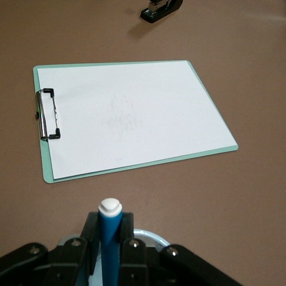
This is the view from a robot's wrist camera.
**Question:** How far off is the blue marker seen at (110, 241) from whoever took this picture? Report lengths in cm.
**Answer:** 15.0 centimetres.

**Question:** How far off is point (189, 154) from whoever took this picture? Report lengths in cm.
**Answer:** 36.3 centimetres.

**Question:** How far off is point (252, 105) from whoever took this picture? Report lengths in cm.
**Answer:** 46.6 centimetres.

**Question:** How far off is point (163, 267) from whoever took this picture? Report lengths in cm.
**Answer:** 10.7 centimetres.

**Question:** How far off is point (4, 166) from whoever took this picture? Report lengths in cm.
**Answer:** 28.5 centimetres.

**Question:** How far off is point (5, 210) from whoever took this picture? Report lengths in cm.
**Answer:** 25.7 centimetres.

